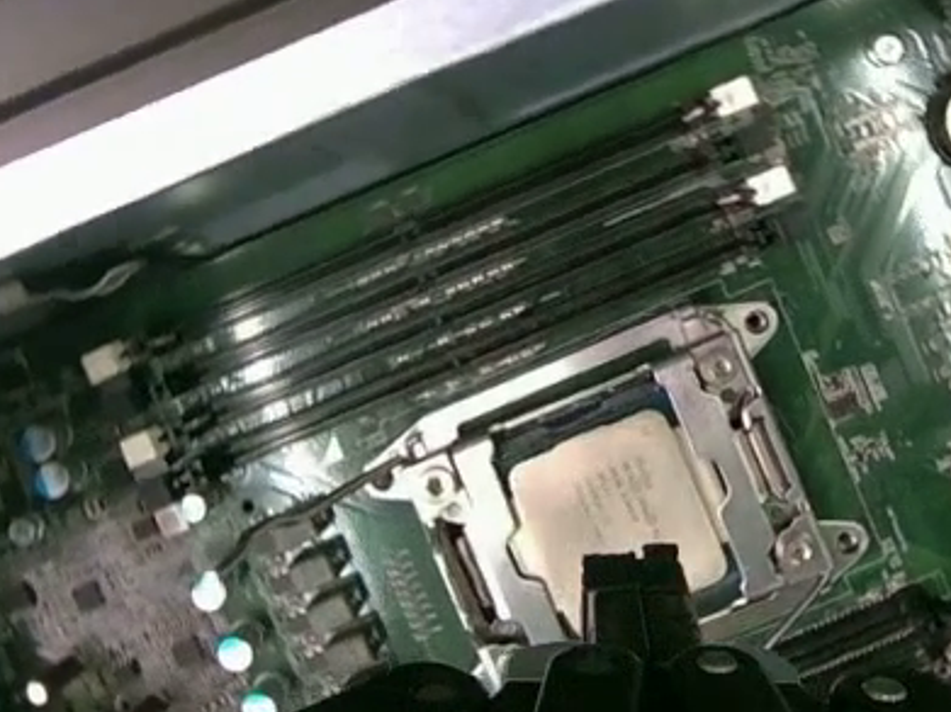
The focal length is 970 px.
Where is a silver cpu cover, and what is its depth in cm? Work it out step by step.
Pixel: (636, 441)
Endpoints: (441, 568), (780, 432)
Size in the image = sqrt((780 - 441)**2 + (568 - 432)**2) = 365 px
Real size ~ 8.3 cm
Depth = focal length * real size / size in the image = 970 * 8.3 / 365 = 22.1 cm
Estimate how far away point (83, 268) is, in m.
0.194
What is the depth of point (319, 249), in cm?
22.2
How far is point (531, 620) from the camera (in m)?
0.218
